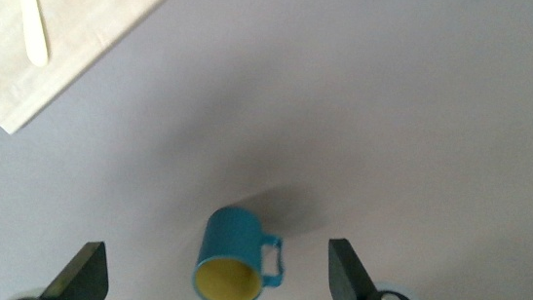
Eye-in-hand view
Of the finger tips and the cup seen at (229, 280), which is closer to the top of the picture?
The finger tips.
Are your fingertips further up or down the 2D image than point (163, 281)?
Up.
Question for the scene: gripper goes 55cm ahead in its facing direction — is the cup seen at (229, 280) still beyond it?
Nope.
